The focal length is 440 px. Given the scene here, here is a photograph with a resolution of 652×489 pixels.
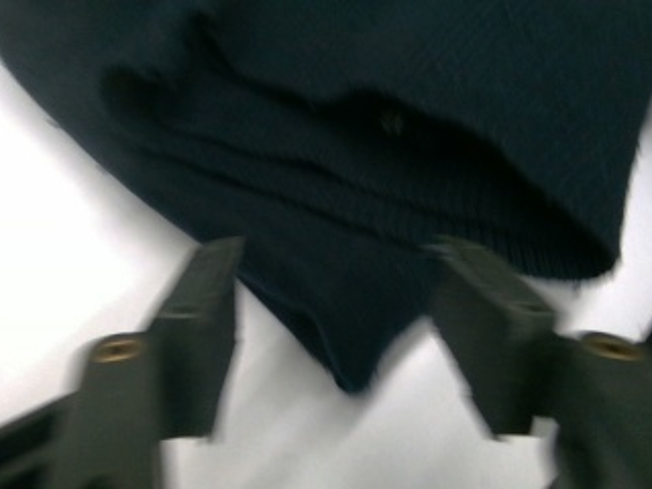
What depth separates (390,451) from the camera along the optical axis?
0.129 m

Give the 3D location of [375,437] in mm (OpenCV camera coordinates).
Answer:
(14, 56, 131)

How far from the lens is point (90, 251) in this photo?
0.152 m

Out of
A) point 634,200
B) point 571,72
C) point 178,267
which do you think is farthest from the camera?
point 634,200

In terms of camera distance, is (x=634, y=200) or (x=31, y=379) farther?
(x=634, y=200)

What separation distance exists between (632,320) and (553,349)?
0.111 m

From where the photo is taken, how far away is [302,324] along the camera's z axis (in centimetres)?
13.1

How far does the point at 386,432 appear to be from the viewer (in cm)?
13.1

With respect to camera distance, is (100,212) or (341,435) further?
(100,212)

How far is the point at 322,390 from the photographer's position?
135 millimetres

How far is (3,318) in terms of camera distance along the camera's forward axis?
0.451 feet

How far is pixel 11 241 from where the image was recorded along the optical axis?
0.151m

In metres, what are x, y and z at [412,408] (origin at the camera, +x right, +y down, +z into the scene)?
(0.026, 0.050, 0.136)

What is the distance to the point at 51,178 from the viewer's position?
0.545 feet

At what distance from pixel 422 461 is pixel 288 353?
0.049 m

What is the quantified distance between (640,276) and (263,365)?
0.451ft

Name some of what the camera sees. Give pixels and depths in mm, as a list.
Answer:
- garment [349, 337]: 120 mm

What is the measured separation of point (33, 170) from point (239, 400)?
124 millimetres
